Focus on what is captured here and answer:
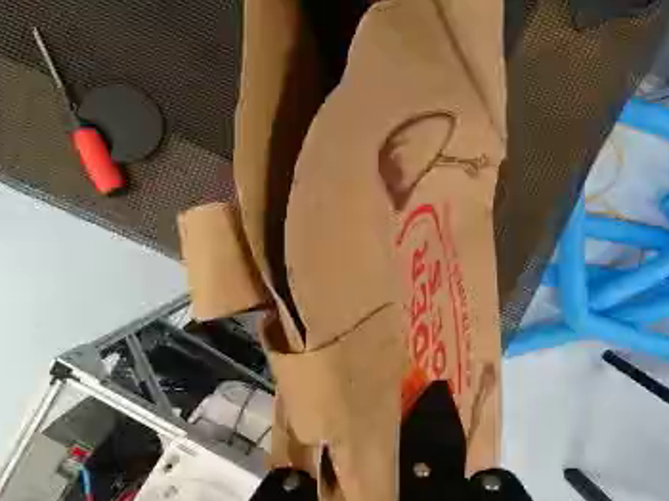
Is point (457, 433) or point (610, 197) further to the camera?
point (610, 197)

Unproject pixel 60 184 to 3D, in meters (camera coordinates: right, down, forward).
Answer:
(-0.277, -0.065, 0.510)

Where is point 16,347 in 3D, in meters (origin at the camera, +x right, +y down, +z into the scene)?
(-0.781, 0.244, 1.208)

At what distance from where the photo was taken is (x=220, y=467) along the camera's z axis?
599 mm

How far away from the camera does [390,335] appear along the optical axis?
0.117 m

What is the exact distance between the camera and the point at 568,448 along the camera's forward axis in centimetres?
116.5

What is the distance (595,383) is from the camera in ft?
3.757

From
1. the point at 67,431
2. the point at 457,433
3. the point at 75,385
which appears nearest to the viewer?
the point at 457,433

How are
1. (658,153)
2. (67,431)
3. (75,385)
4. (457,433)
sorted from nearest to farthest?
(457,433), (75,385), (67,431), (658,153)

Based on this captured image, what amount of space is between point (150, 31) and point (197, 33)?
0.045 m

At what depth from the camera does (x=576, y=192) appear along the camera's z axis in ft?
1.581

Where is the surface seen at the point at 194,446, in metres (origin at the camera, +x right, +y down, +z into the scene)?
(-0.181, 0.256, 0.598)

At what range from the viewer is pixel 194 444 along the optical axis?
59.8 centimetres

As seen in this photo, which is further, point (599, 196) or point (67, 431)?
point (599, 196)

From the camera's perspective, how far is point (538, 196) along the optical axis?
0.482 m

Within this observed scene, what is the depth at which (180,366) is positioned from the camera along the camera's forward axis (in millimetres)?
815

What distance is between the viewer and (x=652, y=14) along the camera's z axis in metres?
0.447

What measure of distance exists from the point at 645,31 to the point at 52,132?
0.607 m

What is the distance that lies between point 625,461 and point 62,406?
135.8 centimetres

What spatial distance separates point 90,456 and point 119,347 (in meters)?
0.182

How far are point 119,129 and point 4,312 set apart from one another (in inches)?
38.00

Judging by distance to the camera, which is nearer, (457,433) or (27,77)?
(457,433)
